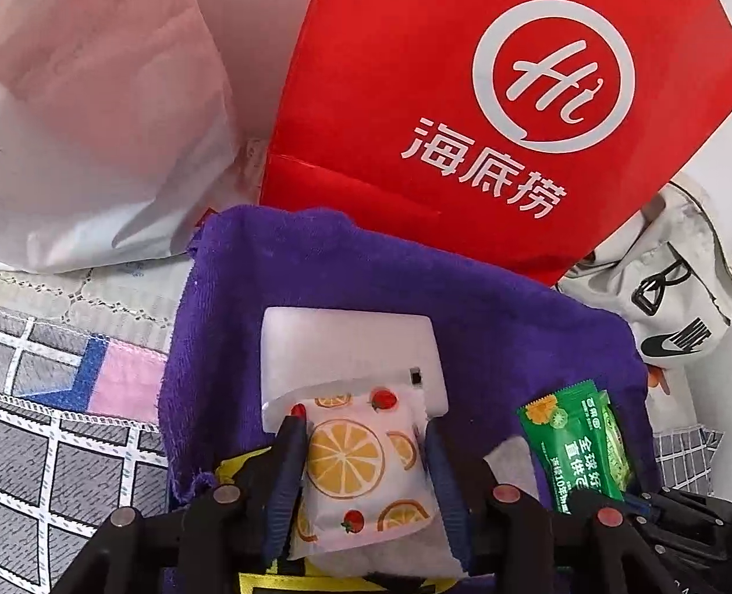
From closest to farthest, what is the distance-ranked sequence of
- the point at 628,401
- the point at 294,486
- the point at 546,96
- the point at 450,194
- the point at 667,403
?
the point at 294,486 < the point at 546,96 < the point at 450,194 < the point at 628,401 < the point at 667,403

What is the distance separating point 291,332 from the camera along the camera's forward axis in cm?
14.3

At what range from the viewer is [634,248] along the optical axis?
0.24 metres

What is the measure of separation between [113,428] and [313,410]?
9.3cm

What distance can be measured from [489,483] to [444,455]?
1.5cm

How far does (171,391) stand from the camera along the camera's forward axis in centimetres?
11.2

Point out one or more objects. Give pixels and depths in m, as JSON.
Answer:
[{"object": "fruit-print packet", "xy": [360, 473], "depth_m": 0.106}, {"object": "red bag", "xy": [488, 78], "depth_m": 0.132}, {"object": "white block", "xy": [348, 351], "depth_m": 0.147}]

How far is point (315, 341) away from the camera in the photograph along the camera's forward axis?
14.4 cm

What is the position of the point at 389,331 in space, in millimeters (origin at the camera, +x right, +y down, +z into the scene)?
(11, 15, 160)

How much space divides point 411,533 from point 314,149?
17.7 centimetres

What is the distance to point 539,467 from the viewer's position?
0.19m

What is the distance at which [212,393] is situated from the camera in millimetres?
123

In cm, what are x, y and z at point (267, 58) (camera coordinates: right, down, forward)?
(-6.0, -15.0, 18.0)

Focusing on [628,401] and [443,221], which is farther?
[628,401]

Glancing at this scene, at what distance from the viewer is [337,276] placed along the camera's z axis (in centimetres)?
18.7

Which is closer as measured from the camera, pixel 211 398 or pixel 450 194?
pixel 211 398

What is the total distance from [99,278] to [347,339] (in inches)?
5.40

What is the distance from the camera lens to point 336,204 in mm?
200
